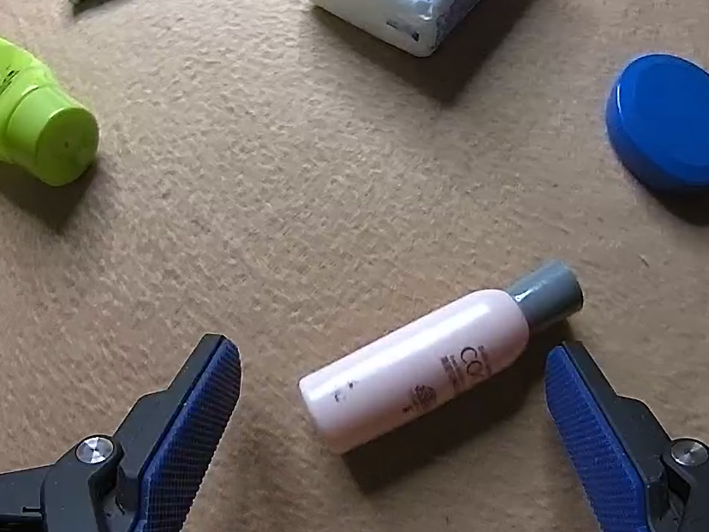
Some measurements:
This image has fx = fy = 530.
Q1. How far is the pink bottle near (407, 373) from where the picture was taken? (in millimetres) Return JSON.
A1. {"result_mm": 113}

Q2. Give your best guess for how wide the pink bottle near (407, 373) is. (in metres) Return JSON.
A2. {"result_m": 0.020}

